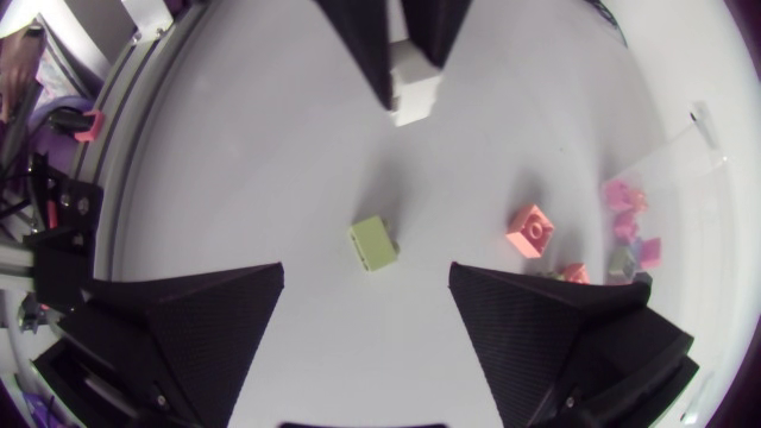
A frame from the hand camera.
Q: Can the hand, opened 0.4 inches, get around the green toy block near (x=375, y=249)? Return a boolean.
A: false
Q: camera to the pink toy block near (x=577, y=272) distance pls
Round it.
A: around 7 inches
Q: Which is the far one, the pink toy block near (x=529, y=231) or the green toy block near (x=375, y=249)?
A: the pink toy block
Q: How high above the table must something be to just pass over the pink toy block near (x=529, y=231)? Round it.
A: around 1 inch
